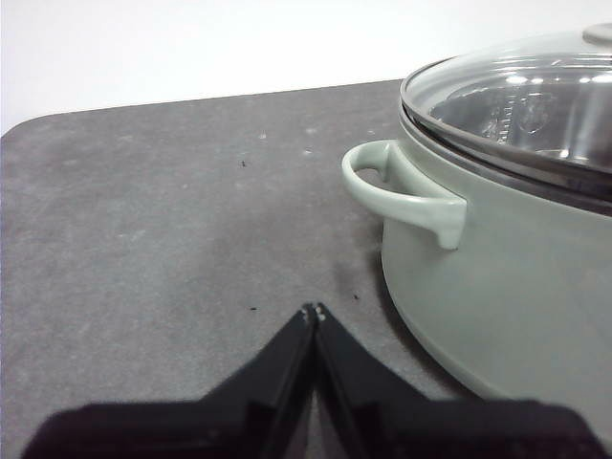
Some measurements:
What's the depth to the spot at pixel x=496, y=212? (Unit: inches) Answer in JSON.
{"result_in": 6.8}
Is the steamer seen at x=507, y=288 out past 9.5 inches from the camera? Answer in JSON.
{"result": false}
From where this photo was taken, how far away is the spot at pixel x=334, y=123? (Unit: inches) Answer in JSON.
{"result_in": 23.6}
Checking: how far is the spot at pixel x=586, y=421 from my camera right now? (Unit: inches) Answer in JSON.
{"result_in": 7.2}
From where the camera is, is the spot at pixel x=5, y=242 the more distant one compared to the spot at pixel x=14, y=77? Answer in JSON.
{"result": false}
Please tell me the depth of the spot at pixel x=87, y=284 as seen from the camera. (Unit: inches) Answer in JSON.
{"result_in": 13.4}
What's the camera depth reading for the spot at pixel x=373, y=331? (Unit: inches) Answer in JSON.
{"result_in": 11.2}
